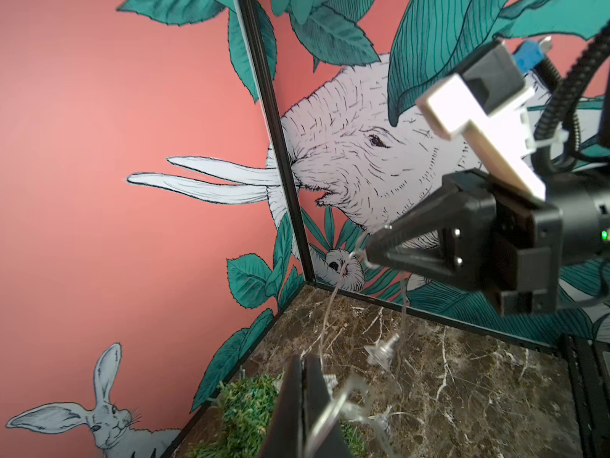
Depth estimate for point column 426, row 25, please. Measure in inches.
19.3 inches
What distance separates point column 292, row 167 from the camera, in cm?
86.0 centimeters
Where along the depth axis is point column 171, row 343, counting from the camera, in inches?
24.3 inches
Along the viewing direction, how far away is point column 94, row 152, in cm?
47.1 centimeters
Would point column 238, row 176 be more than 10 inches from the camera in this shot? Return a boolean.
True
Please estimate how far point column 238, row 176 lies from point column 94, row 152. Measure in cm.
33.0 centimeters
